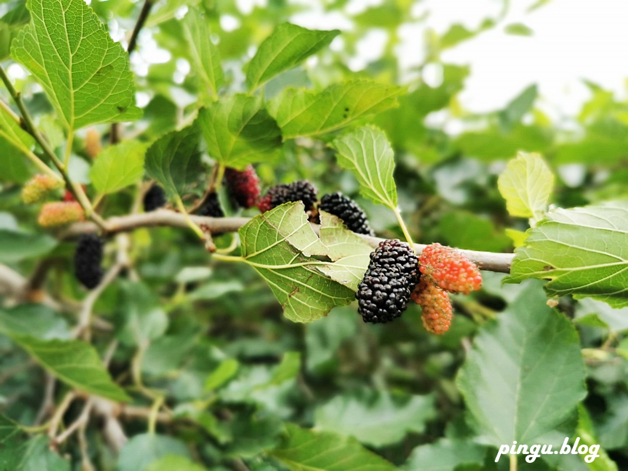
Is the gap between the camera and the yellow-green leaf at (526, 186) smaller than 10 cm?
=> Nope.
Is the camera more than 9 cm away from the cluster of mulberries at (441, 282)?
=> Yep.
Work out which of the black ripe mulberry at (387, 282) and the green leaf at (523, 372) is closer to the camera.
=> The black ripe mulberry.
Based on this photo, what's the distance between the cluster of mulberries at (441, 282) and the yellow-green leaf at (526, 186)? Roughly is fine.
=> 5 cm.
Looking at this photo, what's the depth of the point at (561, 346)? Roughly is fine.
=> 22 cm.
